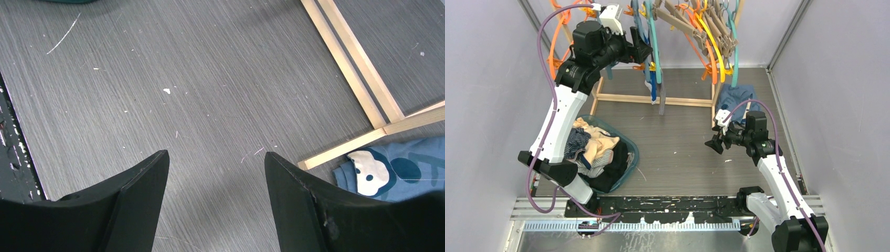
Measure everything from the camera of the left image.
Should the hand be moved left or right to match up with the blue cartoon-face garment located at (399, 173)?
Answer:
Right for the blue cartoon-face garment located at (399, 173).
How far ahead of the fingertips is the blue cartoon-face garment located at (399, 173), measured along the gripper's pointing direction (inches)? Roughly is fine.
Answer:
Still 2 in.
